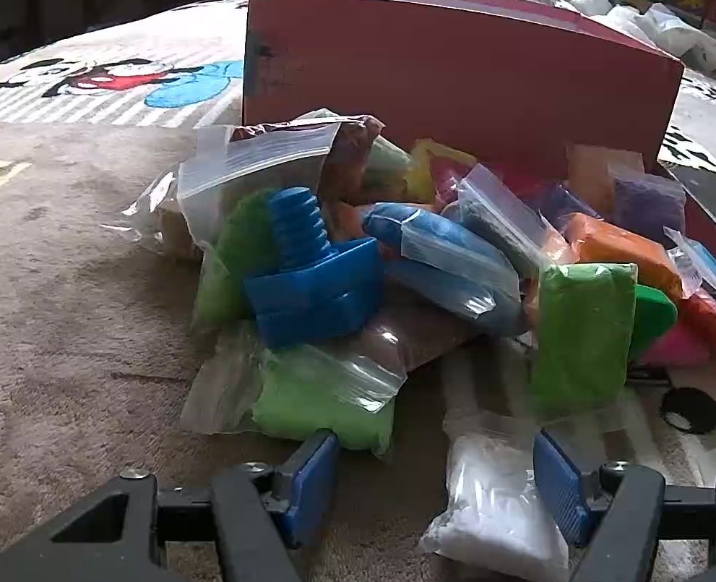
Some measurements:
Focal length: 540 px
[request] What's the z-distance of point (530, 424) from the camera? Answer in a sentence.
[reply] That's 17.7 cm.
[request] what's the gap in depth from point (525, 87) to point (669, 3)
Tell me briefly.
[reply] Around 114.7 cm, I think.
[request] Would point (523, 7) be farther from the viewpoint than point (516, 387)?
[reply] Yep.
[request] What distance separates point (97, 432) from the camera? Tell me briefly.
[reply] 15.7 cm, roughly.
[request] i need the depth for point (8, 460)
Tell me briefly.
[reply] Roughly 14.3 cm.
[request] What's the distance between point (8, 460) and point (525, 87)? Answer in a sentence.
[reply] They're about 31.2 cm apart.
